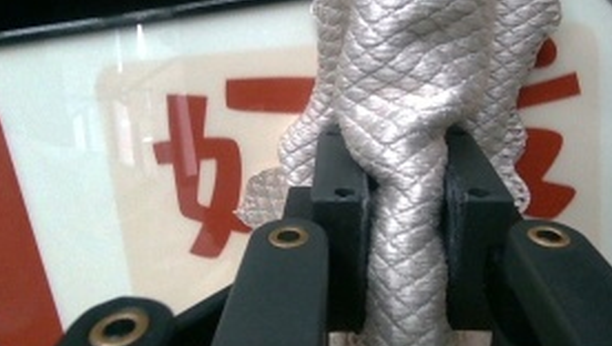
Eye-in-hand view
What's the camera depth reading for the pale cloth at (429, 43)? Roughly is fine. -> About 8 cm
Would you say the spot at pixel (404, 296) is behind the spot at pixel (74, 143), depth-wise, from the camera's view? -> No
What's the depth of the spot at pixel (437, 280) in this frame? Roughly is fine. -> About 8 cm
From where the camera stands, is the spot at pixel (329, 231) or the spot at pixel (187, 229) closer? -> The spot at pixel (329, 231)
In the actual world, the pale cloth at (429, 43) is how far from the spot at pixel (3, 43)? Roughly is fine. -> About 10 cm
